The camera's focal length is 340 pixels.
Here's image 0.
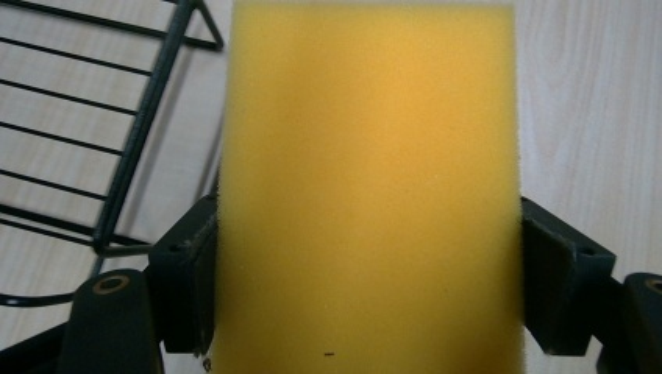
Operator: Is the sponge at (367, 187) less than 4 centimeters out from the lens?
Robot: no
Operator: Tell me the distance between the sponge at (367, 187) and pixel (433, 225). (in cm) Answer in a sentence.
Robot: The estimated distance from pixel (433, 225) to the sponge at (367, 187) is 1.6 centimeters.
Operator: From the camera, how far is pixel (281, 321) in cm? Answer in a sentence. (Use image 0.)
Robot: The distance from the camera to pixel (281, 321) comes out to 7.1 centimeters.
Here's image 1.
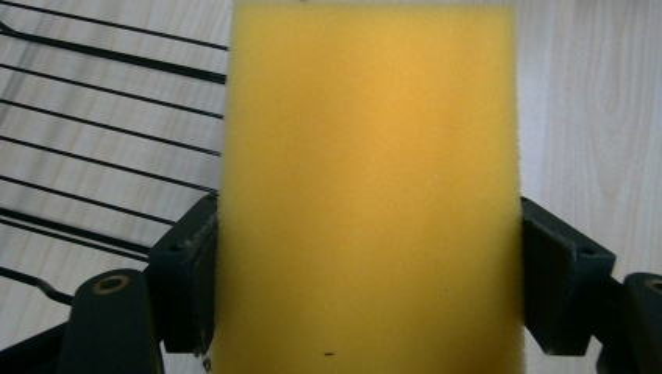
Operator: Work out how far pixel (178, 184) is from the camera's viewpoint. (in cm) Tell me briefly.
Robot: From the lens, pixel (178, 184) is about 18.7 centimeters away.
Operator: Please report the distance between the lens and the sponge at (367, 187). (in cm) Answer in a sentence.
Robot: Judging by eye, the sponge at (367, 187) is 7.0 centimeters from the camera.
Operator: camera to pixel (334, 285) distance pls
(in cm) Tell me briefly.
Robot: The distance from the camera to pixel (334, 285) is 7.0 centimeters.
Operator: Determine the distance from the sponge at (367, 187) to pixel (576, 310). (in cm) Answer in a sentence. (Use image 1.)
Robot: The Euclidean distance from the sponge at (367, 187) to pixel (576, 310) measures 4.9 centimeters.
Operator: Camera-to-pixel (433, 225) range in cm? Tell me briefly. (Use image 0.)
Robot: In camera coordinates, pixel (433, 225) has a depth of 7.1 centimeters.
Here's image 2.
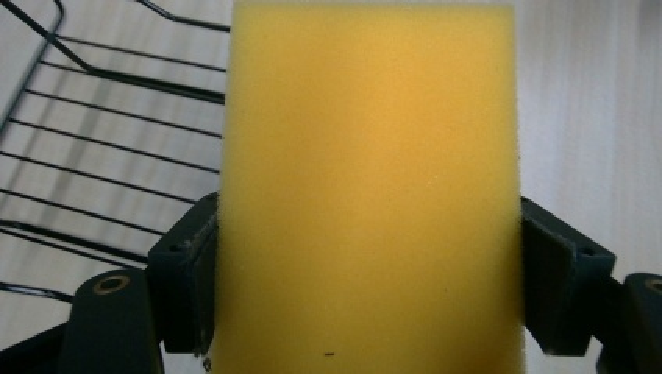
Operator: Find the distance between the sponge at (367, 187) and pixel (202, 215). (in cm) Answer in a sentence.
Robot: As the crow flies, the sponge at (367, 187) to pixel (202, 215) is 3.9 centimeters.
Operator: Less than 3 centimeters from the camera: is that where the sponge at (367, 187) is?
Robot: no
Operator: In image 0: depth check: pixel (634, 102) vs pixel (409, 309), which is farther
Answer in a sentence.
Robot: Between pixel (634, 102) and pixel (409, 309), the greater distance from the camera belongs to pixel (634, 102).
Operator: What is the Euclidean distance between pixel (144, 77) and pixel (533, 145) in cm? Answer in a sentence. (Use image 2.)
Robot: A string stretched from pixel (144, 77) to pixel (533, 145) would measure 24.3 centimeters.
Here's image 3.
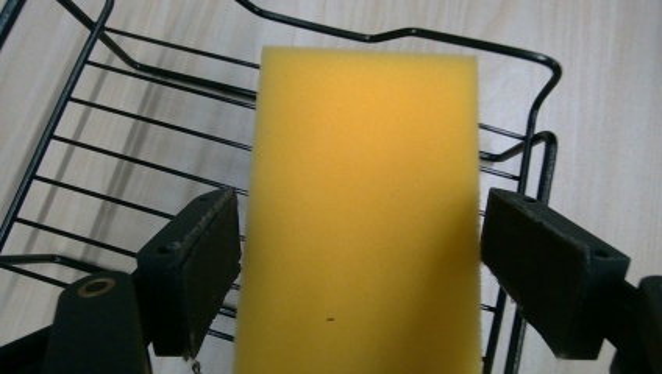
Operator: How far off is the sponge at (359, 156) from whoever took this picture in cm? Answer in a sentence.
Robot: Judging by eye, the sponge at (359, 156) is 10.2 centimeters from the camera.
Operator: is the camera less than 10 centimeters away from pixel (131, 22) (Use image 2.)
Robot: no
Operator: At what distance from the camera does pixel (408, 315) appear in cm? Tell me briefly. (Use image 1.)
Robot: Measured from the camera, pixel (408, 315) is 7.0 centimeters away.
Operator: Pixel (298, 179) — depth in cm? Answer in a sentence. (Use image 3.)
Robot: The distance from the camera to pixel (298, 179) comes out to 10.1 centimeters.
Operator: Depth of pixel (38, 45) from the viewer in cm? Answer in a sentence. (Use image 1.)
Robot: The estimated depth of pixel (38, 45) from the camera is 20.9 centimeters.
